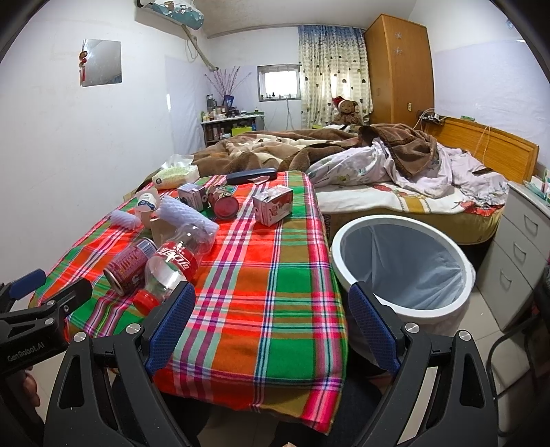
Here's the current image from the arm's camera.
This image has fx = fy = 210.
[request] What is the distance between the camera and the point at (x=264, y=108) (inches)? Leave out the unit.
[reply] 101
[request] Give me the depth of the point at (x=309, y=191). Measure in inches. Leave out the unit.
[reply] 20
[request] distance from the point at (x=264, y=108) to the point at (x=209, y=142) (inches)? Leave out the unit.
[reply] 35
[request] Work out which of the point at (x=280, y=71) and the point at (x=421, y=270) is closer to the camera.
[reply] point at (x=421, y=270)
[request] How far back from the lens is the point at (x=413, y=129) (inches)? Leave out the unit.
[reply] 38
